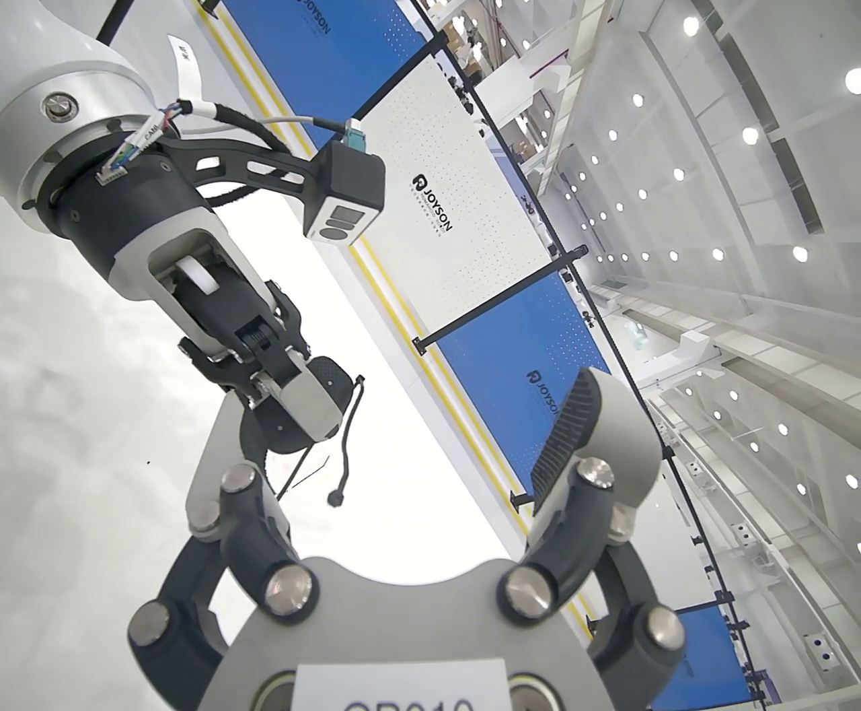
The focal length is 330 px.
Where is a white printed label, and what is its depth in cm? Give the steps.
Position in the image: (476, 685)
Endpoints: (295, 685), (508, 685)
Span in pixels = 508 - 295 = 213 px
Real span ~ 3.1 cm
Distance from the camera = focal length * real span / span in pixels = 330 * 3.1 / 213 = 4.8 cm
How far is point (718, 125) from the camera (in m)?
3.427
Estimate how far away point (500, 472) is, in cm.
240.4
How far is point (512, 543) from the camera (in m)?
2.277
